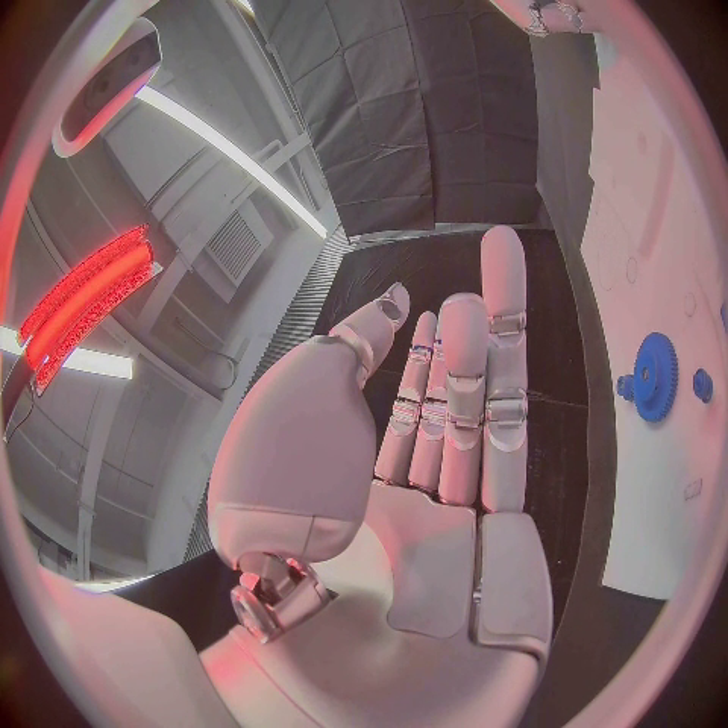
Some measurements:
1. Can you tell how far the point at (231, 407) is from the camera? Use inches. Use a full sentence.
From the lens, the point at (231, 407) is about 50.3 inches away.
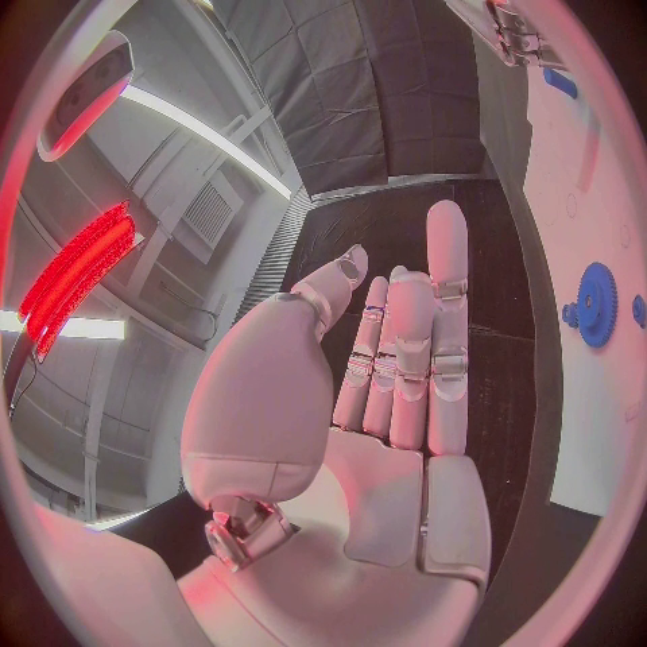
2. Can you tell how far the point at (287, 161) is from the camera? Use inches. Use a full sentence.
From the lens, the point at (287, 161) is about 77.4 inches away.
